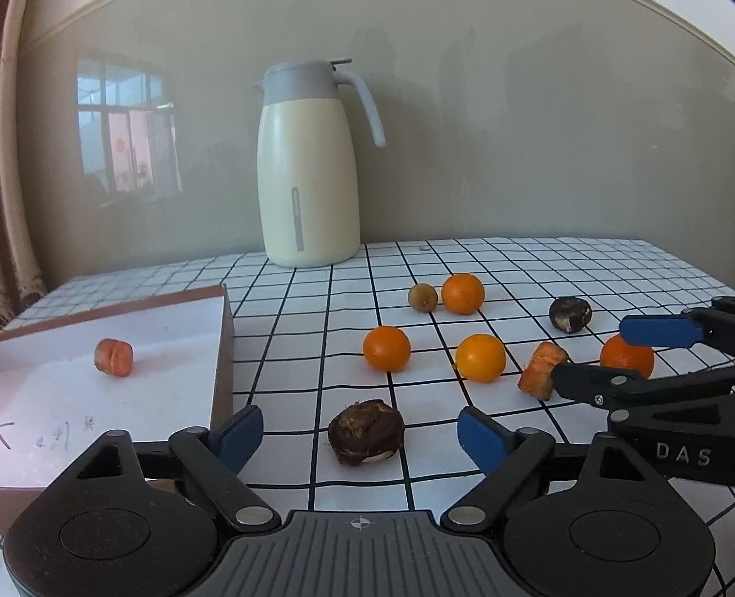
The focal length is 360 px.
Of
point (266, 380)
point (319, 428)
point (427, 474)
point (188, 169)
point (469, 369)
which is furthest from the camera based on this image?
point (188, 169)

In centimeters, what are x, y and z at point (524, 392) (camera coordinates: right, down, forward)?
(10.5, 6.1, 22.0)

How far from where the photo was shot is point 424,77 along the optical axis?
0.486 m

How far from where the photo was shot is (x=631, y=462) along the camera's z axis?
6.5 centimetres

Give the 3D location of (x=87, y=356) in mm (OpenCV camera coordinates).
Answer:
(-267, 51, 267)

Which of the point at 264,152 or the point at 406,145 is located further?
the point at 406,145

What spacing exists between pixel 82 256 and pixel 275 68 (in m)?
0.513

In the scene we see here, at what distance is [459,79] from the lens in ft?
1.602

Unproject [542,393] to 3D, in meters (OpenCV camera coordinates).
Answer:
(0.109, 0.057, 0.199)

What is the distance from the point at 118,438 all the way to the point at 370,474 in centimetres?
12.7

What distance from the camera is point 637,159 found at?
1.762 ft

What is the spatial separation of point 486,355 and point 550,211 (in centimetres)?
47.3

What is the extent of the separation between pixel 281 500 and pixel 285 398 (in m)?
0.084

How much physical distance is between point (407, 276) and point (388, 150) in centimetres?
23.1

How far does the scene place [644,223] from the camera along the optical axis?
0.587 metres

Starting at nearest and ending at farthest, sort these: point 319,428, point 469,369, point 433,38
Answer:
point 319,428 < point 469,369 < point 433,38

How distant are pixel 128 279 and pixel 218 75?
1.170 feet

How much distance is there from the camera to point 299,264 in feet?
1.515

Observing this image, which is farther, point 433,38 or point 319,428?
point 433,38

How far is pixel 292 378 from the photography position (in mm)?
251

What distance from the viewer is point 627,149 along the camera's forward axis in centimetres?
53.0

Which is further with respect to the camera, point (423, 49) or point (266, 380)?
point (423, 49)

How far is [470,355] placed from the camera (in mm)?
227
